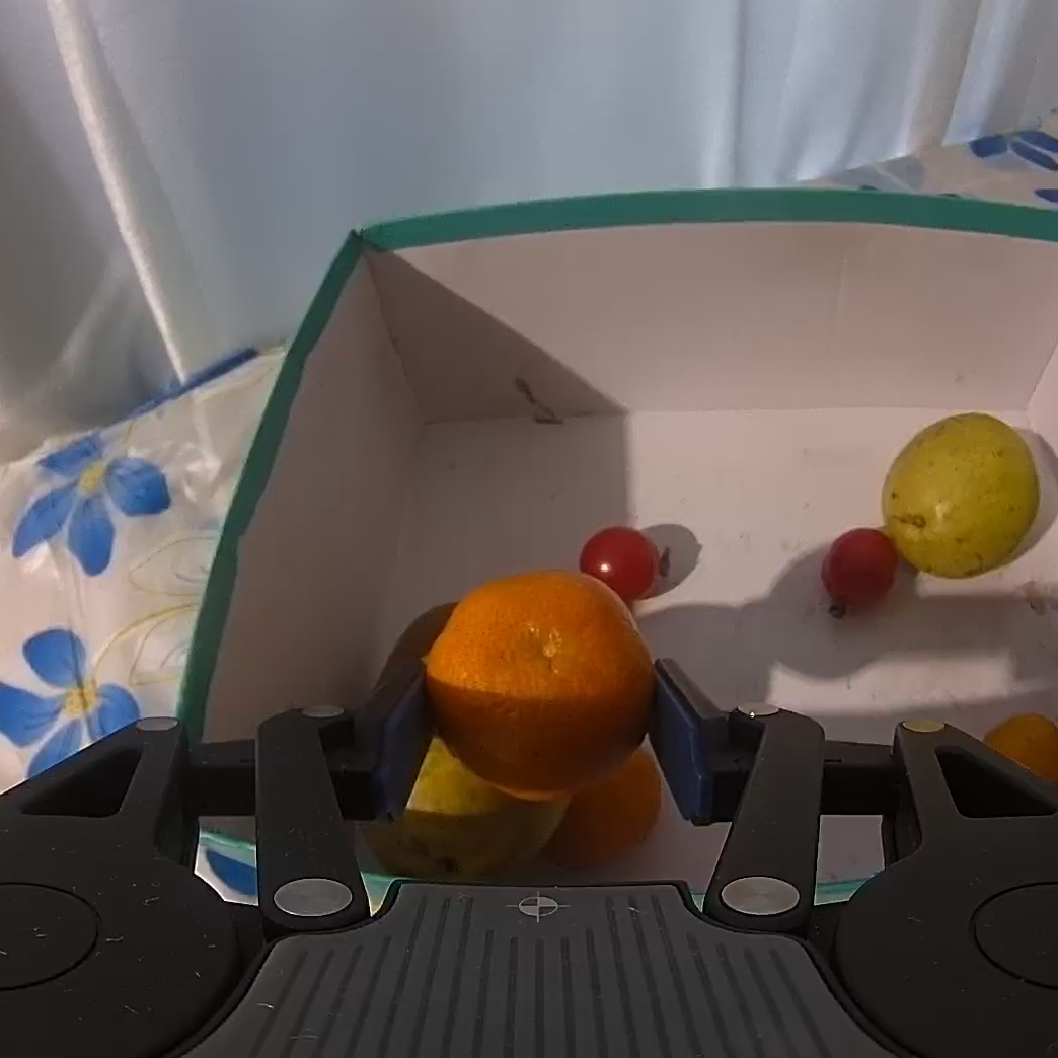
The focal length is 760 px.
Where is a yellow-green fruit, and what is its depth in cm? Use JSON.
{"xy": [964, 485], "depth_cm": 21.6}
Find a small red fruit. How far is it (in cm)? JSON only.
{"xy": [856, 573], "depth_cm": 24.3}
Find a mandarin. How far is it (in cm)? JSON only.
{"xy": [541, 664], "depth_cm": 12.4}
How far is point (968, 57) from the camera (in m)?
0.37
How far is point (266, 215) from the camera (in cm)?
30.7
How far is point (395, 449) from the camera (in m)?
0.30
